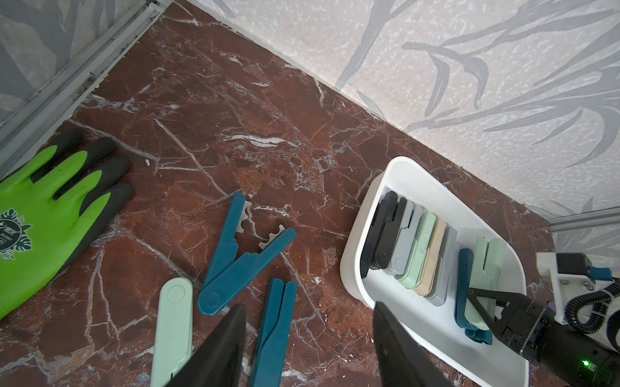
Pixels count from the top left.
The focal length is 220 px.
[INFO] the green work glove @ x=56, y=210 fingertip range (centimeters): 28.7
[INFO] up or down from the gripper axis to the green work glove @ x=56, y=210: down
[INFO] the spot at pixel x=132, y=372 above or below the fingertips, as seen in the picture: below
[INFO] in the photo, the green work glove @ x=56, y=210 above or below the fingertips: above
